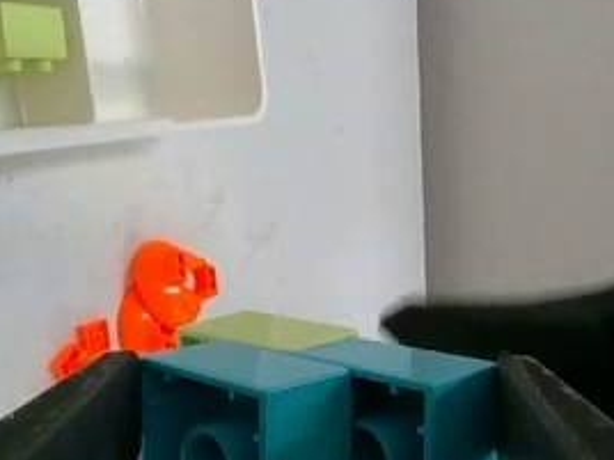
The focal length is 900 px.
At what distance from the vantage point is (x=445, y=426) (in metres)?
0.131

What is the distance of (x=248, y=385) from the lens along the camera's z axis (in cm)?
13.0

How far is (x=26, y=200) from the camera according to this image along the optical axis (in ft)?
1.253

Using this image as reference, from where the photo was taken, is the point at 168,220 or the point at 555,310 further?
the point at 168,220

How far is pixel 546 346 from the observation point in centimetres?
27.5

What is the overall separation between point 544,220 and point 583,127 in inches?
3.61

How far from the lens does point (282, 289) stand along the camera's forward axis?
57.9 cm

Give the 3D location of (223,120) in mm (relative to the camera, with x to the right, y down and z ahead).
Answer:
(-37, -49, 406)

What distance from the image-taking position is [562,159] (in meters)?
0.809

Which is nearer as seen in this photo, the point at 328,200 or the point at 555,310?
the point at 555,310

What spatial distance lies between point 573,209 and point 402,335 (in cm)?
57.7

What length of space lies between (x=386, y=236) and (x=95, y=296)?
36.2 centimetres

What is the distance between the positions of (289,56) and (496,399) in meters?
0.480

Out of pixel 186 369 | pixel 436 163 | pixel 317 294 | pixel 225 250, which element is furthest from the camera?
pixel 436 163

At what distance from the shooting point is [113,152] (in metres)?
0.433

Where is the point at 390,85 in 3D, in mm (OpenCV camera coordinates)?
(71, -120, 754)

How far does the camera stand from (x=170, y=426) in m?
0.145

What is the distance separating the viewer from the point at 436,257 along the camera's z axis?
863mm

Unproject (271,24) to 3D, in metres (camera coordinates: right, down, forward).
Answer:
(-0.022, -0.130, 0.576)

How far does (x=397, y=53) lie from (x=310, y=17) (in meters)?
0.167

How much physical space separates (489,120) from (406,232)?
14.9cm

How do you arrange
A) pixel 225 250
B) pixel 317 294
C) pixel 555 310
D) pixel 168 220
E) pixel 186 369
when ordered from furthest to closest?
pixel 317 294 > pixel 225 250 > pixel 168 220 > pixel 555 310 > pixel 186 369

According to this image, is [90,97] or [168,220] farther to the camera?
[168,220]
